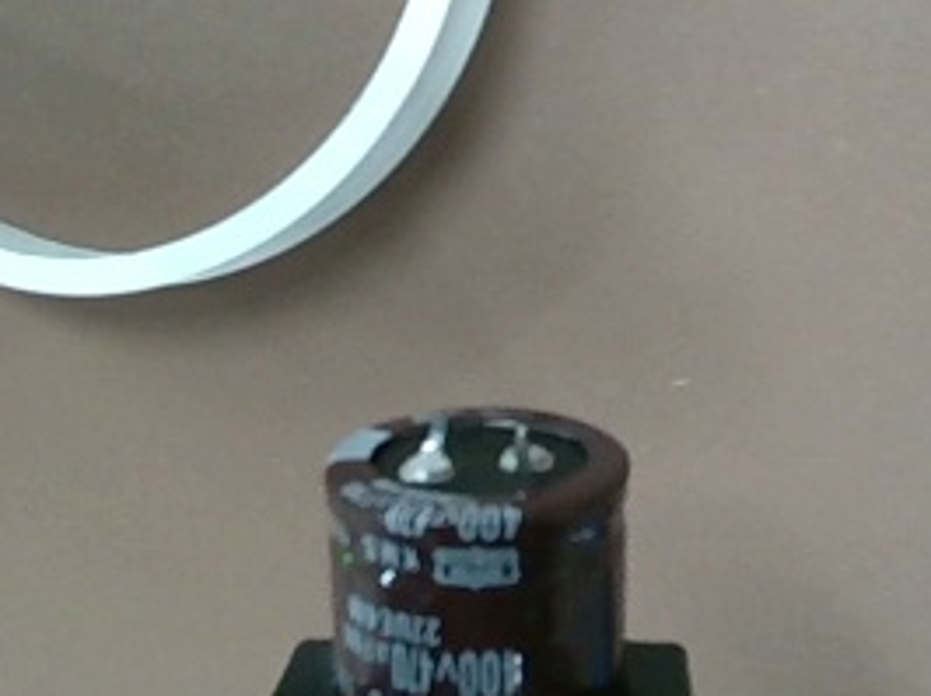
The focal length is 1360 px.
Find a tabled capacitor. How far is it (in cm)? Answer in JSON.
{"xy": [477, 519], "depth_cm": 11.9}
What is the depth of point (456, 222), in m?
0.26
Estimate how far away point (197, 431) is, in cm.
27.7
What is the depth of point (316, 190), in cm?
24.1
